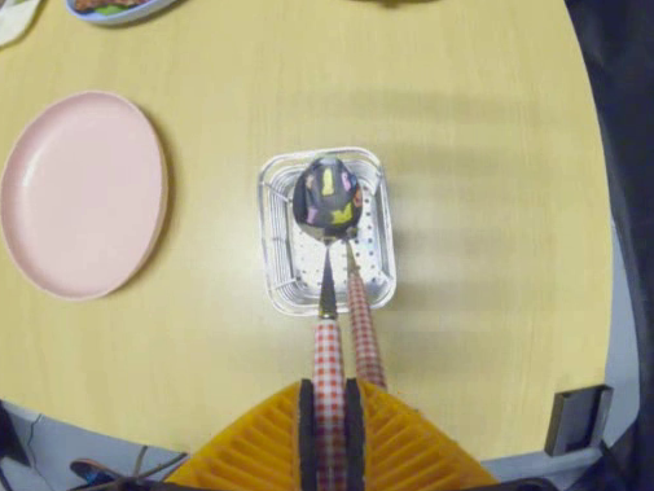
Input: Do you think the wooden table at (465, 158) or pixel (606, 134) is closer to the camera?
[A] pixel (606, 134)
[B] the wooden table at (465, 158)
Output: B
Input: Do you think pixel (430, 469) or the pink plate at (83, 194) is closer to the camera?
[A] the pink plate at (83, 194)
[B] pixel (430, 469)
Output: B
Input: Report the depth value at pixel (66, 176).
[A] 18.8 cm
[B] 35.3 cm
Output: B
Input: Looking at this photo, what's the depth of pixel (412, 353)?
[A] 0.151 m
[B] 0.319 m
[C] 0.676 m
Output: B
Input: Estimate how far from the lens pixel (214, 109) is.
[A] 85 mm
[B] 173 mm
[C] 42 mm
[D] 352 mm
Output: D
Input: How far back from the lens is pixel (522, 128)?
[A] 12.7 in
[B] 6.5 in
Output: A
